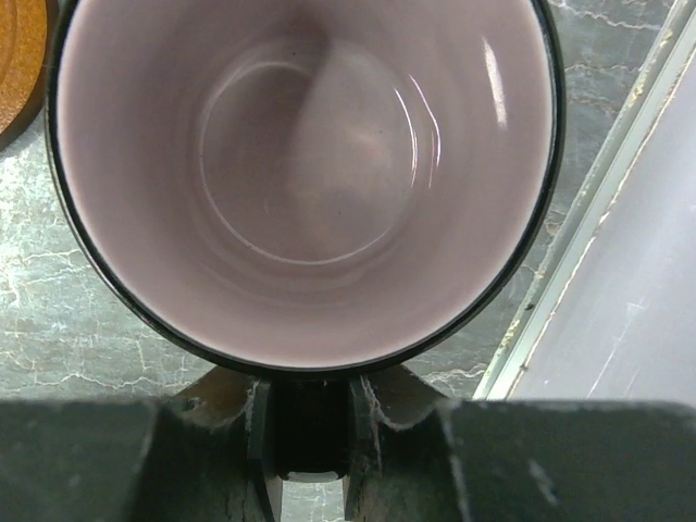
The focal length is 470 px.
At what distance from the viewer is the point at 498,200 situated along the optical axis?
95 millimetres

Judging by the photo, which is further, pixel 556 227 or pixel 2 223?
pixel 556 227

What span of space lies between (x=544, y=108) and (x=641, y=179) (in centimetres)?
18.6

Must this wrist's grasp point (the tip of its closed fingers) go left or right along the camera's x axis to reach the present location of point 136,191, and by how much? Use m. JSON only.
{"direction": "left", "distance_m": 0.033}

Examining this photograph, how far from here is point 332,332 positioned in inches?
3.83

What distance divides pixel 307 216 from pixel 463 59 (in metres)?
0.059

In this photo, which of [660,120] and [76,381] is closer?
[76,381]

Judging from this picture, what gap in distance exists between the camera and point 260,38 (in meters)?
0.123

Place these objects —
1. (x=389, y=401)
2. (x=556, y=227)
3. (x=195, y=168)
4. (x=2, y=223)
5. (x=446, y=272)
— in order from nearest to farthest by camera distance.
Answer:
(x=389, y=401) < (x=446, y=272) < (x=195, y=168) < (x=2, y=223) < (x=556, y=227)

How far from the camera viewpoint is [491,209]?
97 mm

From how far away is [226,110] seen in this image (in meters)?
0.128

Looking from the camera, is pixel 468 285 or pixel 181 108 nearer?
pixel 468 285

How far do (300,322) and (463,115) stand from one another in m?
0.059

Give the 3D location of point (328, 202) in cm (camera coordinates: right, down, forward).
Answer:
(-0.6, -1.7, 13.8)

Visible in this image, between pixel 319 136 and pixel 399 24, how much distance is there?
37 mm

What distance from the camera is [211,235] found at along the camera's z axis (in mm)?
122

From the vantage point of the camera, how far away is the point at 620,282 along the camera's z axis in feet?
0.762

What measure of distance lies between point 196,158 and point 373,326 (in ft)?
0.223

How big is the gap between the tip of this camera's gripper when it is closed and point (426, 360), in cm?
8.3

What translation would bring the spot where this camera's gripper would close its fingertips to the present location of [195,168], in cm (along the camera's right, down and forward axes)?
(-3.0, -4.2, -2.5)

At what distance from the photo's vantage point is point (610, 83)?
0.672 feet

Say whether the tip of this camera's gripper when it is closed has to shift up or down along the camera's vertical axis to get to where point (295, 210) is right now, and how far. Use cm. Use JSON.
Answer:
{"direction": "up", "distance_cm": 3.2}

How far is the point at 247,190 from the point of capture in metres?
0.134

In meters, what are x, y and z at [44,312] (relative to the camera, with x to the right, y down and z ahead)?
(-0.122, 0.021, 0.180)

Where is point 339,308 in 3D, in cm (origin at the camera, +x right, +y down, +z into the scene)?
(-0.2, 1.1, 10.8)

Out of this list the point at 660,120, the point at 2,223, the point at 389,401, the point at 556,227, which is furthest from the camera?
the point at 660,120

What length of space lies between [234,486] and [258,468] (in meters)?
0.013
